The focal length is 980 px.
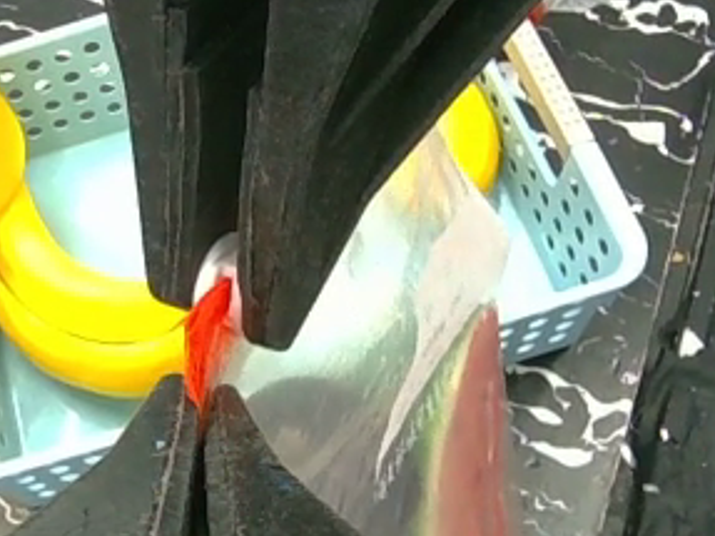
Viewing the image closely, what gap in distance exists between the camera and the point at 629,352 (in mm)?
473

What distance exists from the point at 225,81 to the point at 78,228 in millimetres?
381

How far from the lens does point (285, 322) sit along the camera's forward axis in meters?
0.149

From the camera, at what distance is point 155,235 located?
0.146m

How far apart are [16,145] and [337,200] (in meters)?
0.322

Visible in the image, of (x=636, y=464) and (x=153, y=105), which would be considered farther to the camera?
(x=636, y=464)

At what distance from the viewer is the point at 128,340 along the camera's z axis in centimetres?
41.4

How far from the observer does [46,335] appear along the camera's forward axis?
16.41 inches

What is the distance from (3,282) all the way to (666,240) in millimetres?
317

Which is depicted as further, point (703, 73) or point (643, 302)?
point (703, 73)

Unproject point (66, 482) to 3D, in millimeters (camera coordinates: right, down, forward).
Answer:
(-122, 90, 395)

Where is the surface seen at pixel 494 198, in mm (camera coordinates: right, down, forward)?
(65, -34, 491)

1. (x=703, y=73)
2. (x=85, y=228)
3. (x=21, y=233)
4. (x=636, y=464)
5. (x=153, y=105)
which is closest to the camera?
(x=153, y=105)

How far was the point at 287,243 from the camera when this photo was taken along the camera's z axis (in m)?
0.137

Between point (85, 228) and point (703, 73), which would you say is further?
point (703, 73)

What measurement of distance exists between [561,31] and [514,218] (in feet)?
0.412

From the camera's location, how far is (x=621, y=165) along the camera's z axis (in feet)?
1.697

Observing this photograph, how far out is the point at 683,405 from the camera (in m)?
0.464

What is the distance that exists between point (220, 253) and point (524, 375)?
333 millimetres

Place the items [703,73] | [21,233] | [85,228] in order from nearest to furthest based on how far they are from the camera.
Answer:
[21,233] < [85,228] < [703,73]

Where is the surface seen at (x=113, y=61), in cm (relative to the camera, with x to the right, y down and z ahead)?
(-12.3, -10.4, 48.0)

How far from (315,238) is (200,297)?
0.021 metres

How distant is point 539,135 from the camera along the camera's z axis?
1.666 feet
